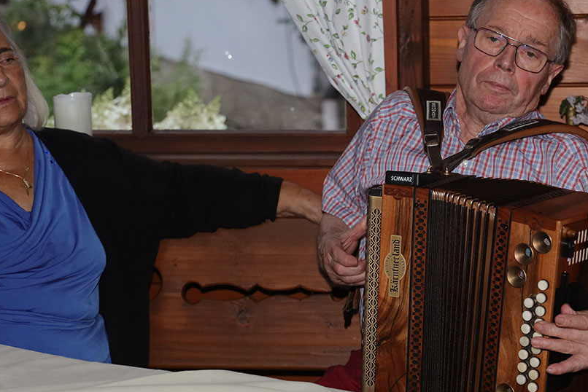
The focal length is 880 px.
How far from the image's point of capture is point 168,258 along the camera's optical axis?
2263 mm

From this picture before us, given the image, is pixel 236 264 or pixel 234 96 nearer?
pixel 236 264

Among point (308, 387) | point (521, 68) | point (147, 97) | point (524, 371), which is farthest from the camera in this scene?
point (147, 97)

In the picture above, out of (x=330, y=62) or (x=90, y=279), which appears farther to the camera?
(x=330, y=62)

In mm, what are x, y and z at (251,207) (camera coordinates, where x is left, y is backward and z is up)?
(107, -2200, -28)

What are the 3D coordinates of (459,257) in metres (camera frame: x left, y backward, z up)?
(-0.30, -1.59, -0.11)

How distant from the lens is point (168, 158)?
272cm

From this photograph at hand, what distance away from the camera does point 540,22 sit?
75.5 inches

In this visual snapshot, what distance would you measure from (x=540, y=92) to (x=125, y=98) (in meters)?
1.38

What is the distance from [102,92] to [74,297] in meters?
1.00

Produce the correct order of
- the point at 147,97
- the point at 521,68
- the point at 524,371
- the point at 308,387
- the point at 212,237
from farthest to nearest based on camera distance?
the point at 147,97 > the point at 212,237 > the point at 521,68 > the point at 524,371 > the point at 308,387

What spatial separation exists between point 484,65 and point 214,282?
0.87 m

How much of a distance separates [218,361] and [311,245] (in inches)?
15.2

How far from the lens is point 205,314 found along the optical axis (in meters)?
2.25

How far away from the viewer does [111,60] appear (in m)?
2.81

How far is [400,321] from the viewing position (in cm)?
167

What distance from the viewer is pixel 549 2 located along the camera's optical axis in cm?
193

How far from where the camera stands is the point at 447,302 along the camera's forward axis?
163cm

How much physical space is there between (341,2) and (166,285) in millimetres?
931

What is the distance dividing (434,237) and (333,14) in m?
1.06

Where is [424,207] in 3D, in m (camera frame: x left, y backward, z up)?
(-0.24, -1.62, -0.02)

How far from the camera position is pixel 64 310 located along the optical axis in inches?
78.8

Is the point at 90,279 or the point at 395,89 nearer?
the point at 90,279
